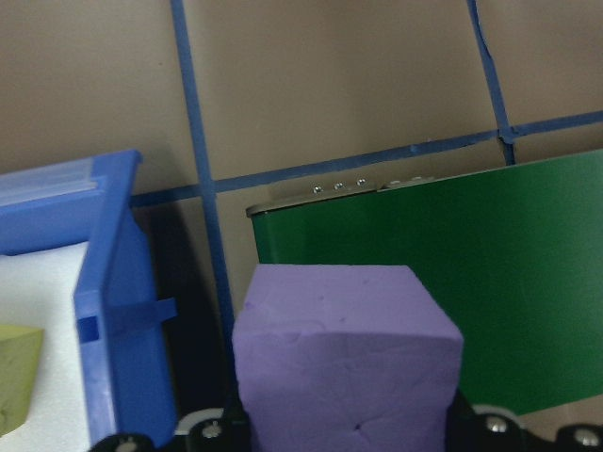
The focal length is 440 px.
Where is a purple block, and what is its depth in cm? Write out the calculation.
Position in the image: (349, 350)
Edge pixels: (236, 358), (460, 358)
Span in the image = 460 - 236 = 224 px
Physical span: about 6.6 cm
Distance = focal length * physical span / span in the image = 440 * 6.6 / 224 = 13.0 cm
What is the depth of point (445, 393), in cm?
12.7
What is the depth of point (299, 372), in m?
0.13
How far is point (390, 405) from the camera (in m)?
0.13
